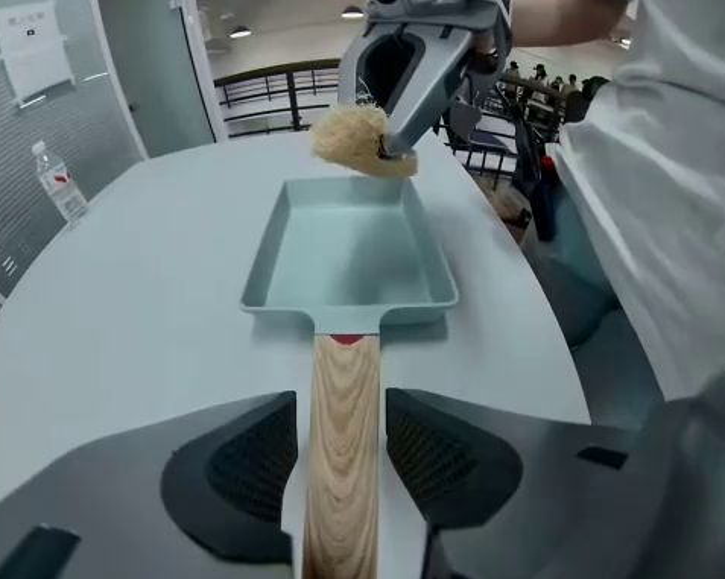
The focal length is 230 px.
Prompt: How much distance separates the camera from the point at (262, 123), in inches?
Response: 62.5 inches

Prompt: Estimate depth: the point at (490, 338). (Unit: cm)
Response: 17.1 centimetres

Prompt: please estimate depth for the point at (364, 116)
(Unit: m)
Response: 0.109 metres

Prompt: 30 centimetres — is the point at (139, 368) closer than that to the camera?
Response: yes

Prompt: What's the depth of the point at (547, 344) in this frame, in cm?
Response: 16.6 centimetres

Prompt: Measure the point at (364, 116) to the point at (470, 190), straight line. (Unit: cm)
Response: 25.7 centimetres

